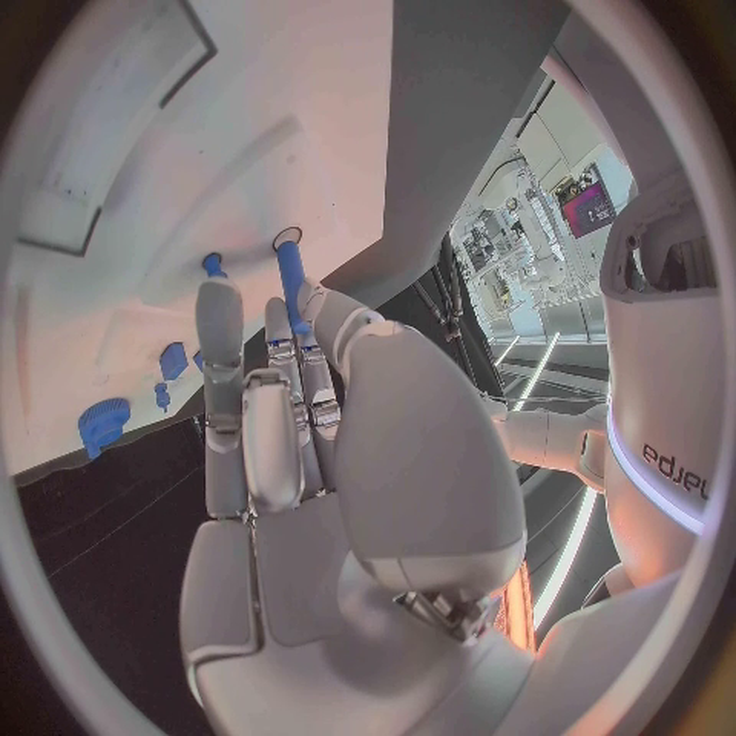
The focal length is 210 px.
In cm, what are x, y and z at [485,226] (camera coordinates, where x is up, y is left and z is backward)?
(178.2, -195.3, -262.2)

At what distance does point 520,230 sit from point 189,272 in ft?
11.75

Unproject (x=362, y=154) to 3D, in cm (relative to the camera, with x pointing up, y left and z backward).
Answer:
(10.4, -0.1, -10.0)

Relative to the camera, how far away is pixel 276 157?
0.07 meters

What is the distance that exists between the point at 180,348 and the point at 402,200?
0.22 meters

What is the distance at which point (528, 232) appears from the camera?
2.00 m

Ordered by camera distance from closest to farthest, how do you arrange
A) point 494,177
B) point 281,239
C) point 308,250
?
point 281,239
point 308,250
point 494,177

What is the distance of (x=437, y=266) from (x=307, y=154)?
0.69 m

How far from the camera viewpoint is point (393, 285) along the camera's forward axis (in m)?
0.50

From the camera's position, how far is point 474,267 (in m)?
3.07

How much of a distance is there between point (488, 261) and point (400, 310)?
3211 mm

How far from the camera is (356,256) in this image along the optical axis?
0.750ft

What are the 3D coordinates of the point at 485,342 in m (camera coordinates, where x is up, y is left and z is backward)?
(0.158, -0.988, -1.470)

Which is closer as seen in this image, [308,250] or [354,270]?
[308,250]

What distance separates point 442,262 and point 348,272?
1.635 ft

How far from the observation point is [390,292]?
1.767 feet

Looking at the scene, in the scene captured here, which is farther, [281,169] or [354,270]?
[354,270]

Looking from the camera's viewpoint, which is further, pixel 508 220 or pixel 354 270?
pixel 508 220

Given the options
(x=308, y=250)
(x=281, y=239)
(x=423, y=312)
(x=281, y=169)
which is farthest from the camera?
(x=423, y=312)

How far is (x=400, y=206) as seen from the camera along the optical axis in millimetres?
181

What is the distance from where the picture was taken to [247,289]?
0.471ft

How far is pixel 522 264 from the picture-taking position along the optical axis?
2480 mm

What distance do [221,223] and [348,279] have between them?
21.4cm
